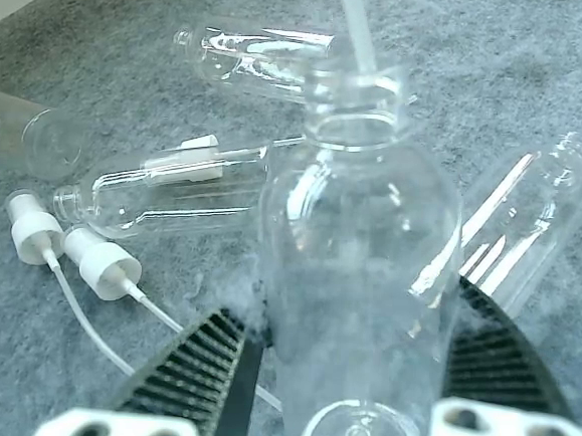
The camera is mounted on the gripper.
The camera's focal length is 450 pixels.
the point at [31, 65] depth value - 34.3 cm
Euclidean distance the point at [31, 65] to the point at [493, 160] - 32.9 cm
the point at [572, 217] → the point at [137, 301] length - 19.8 cm
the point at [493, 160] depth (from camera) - 22.2 cm
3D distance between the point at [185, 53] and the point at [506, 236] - 24.0 cm
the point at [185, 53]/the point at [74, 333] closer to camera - The point at [74, 333]
